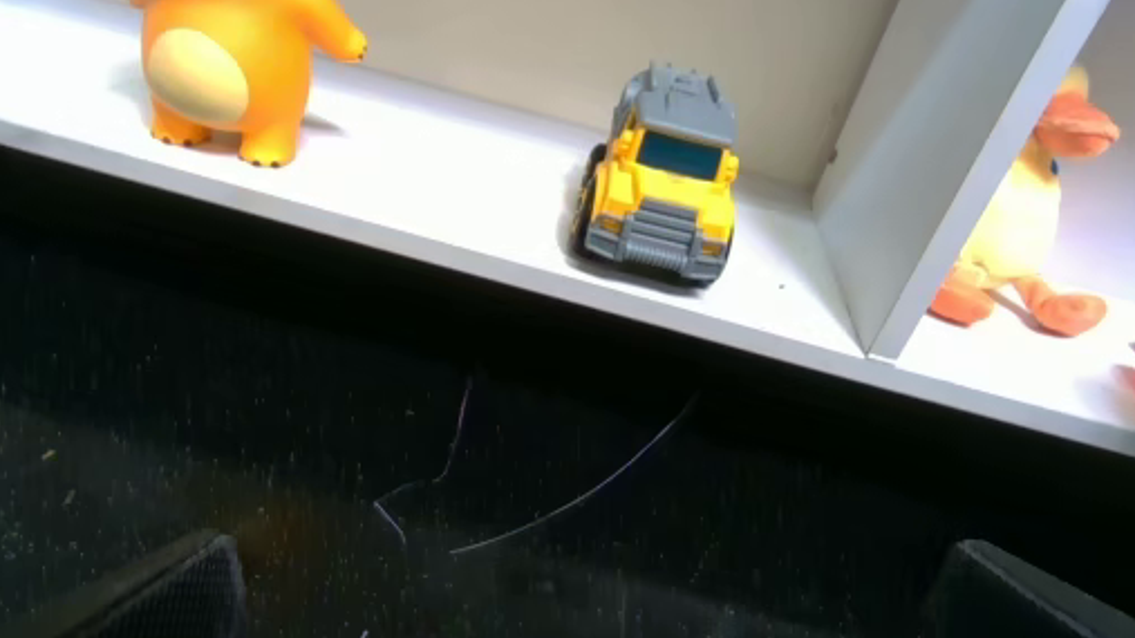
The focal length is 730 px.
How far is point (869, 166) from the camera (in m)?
0.357
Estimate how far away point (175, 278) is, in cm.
39.7
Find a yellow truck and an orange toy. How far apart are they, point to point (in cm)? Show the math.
Yellow truck: pixel (657, 198), depth ≈ 27.8 cm
Orange toy: pixel (238, 19), depth ≈ 28.5 cm
Offset across the image ≈ 18.0 cm
Depth offset = 28.5 - 27.8 = 0.7 cm
Distance = √(offset across the image² + depth offset²) = √(18.0² + 0.7²) = 18.0 cm
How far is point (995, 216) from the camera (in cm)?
33.3
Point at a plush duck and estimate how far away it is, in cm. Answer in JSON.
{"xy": [1015, 236], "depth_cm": 33.5}
